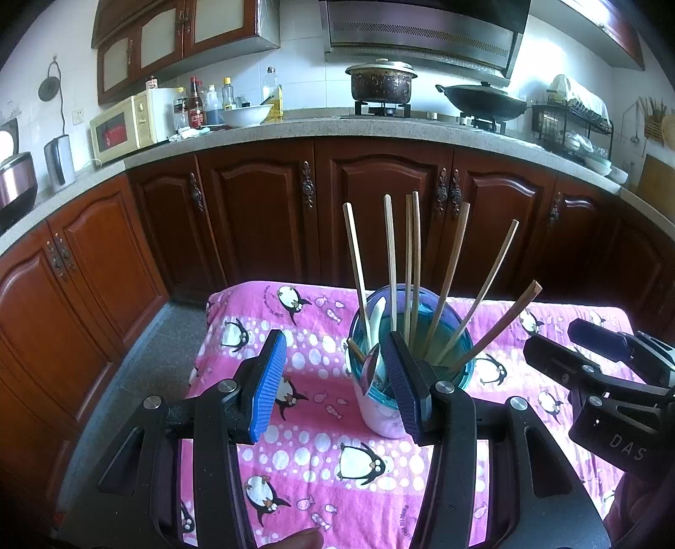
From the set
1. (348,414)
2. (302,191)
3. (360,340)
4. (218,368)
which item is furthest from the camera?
(302,191)

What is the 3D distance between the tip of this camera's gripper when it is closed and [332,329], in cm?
24.0

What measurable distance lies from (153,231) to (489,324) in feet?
3.867

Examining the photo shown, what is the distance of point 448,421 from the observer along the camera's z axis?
62mm

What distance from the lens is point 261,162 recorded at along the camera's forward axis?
710 mm

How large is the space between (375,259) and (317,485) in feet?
2.391

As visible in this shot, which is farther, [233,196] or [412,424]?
[233,196]

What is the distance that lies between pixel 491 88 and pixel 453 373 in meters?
0.958

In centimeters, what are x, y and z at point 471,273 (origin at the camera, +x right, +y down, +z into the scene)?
(48.8, -1.2, 83.6)

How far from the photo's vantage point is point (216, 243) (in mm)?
904

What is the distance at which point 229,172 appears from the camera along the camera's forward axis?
2.418 ft

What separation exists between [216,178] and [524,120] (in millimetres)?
1460

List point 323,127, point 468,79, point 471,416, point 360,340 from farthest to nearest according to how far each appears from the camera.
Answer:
point 468,79 > point 323,127 > point 360,340 > point 471,416

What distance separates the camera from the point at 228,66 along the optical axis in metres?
0.925

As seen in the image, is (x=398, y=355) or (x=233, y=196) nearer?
(x=398, y=355)

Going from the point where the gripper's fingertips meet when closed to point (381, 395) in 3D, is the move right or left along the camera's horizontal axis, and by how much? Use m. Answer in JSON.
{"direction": "right", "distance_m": 0.038}

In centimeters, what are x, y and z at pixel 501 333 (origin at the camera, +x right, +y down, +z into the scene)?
(25.6, 8.8, 33.1)

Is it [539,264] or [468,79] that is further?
[468,79]

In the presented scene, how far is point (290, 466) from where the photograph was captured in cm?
22.6

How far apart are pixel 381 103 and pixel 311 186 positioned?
1.449 feet

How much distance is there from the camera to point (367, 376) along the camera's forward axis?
7.06 inches

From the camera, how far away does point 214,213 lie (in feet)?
2.718

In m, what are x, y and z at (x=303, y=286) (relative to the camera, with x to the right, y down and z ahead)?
(-0.047, 0.016, 0.400)

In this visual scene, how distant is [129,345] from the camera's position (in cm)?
85.1

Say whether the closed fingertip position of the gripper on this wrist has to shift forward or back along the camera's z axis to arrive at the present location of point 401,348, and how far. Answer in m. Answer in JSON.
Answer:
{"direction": "back", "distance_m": 0.028}

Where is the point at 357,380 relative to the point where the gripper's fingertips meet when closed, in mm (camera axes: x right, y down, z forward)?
(20, 52, 75)

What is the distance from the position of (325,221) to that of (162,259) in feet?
2.538
